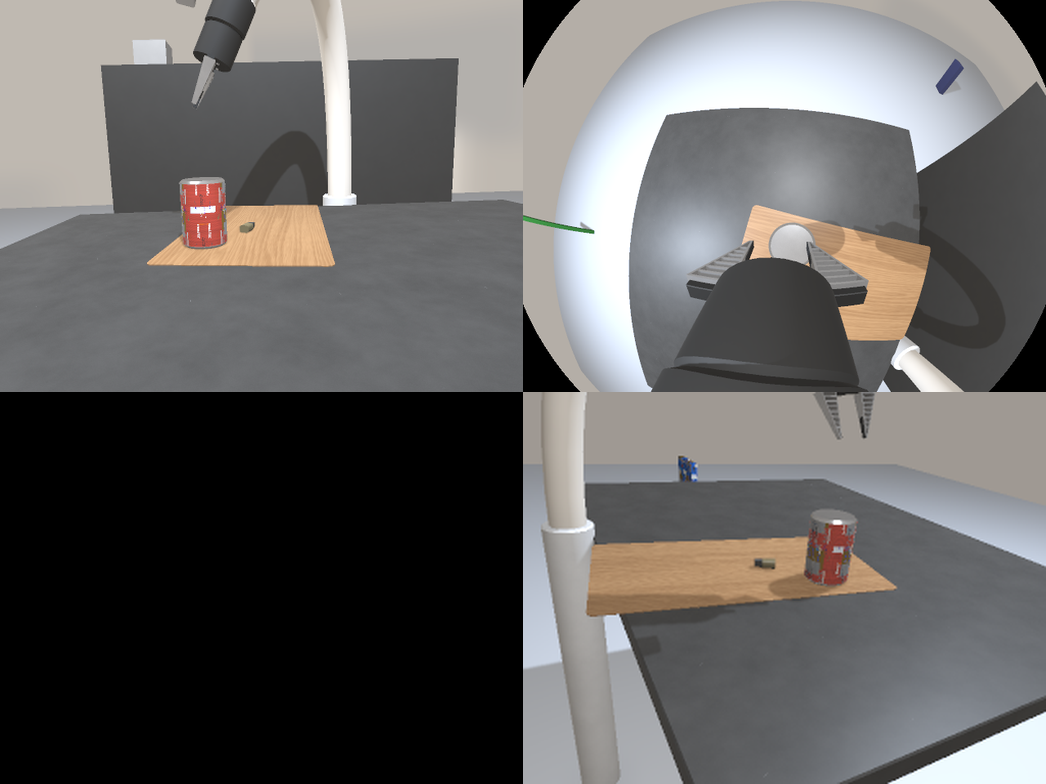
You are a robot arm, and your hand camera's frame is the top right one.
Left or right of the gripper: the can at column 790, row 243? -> right
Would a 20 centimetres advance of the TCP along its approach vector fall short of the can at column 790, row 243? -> Nope.
